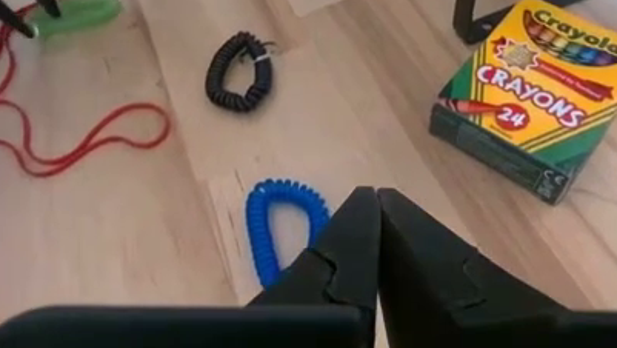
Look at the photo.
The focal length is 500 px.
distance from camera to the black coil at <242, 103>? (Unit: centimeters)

28.1

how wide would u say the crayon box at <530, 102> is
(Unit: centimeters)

7.2

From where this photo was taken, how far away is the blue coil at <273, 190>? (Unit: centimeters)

24.8

